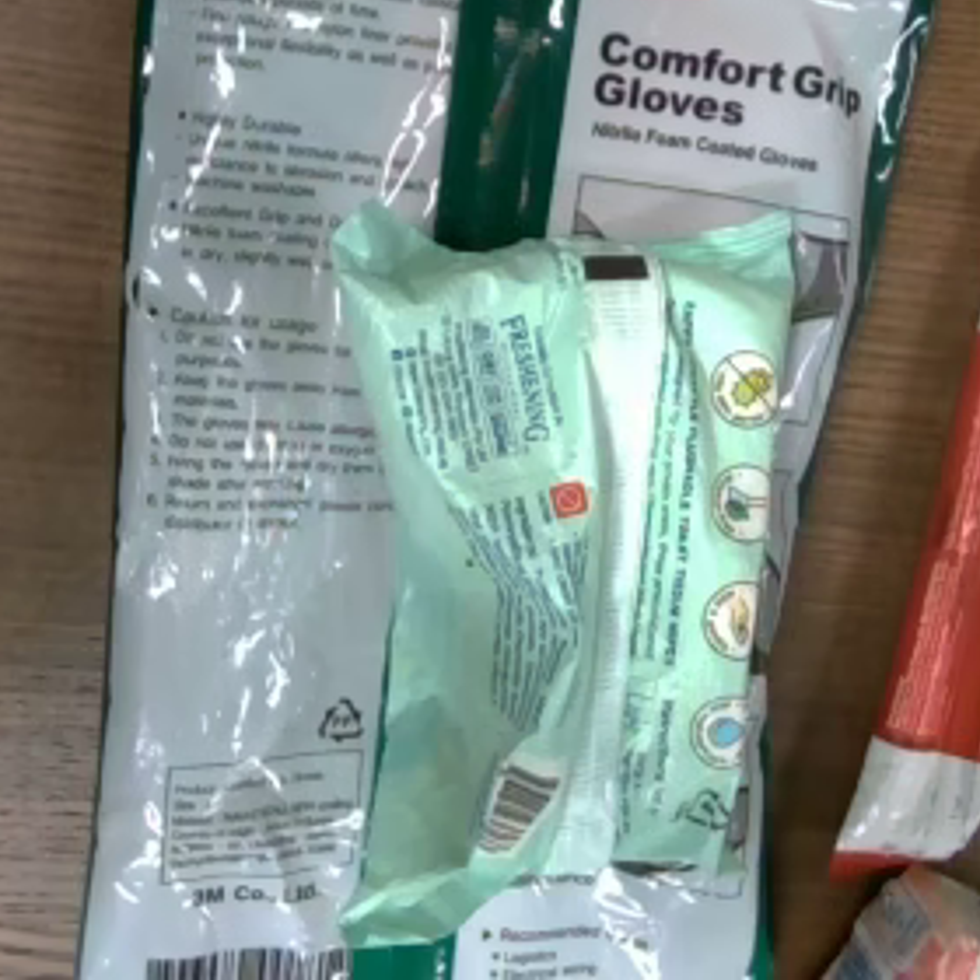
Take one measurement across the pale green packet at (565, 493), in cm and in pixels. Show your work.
Actual size ≈ 10.8 cm
Opposite edges: (565, 243), (565, 873)
Size in the image = 873 - 243 = 630 px
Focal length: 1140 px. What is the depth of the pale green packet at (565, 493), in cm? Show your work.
Depth = focal length · actual size / size in the image = 1140 · 10.8 / 630 = 19.5 cm
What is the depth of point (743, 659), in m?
0.186
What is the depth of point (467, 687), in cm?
18.8
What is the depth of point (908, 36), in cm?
21.0
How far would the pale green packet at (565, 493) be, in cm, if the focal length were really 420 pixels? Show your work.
Depth = focal length · actual size / size in the image = 420 · 10.8 / 630 = 7.2 cm
